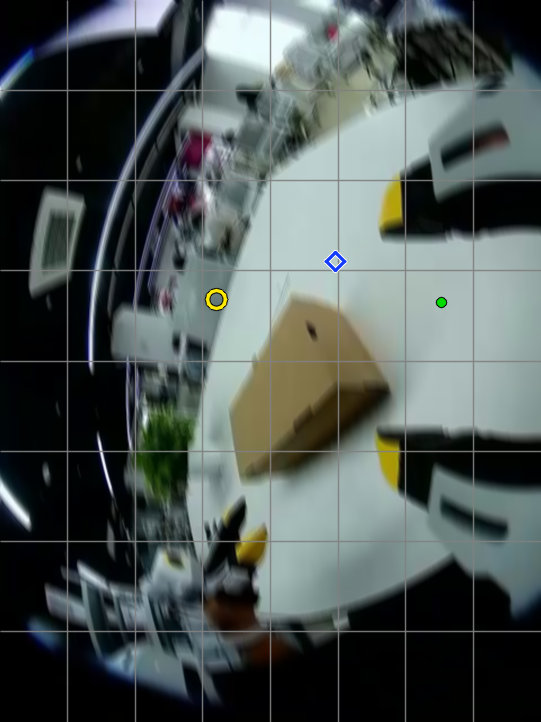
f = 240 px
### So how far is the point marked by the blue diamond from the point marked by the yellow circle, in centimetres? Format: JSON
{"result_cm": 89.3}

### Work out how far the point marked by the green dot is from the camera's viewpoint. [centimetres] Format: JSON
{"result_cm": 22.3}

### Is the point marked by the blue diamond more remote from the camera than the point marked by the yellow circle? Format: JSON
{"result": false}

